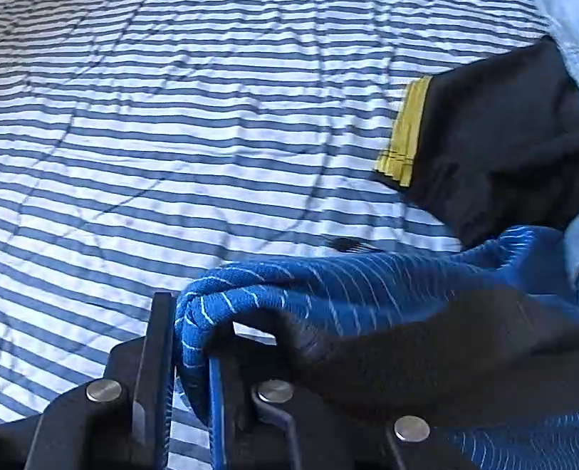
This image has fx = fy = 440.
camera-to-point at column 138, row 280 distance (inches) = 12.7
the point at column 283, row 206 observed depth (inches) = 13.7
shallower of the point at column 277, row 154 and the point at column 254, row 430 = point at column 254, row 430
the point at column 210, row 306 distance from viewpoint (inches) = 4.0
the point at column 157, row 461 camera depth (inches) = 2.6
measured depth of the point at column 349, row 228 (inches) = 13.1
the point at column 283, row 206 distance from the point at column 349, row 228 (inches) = 2.2
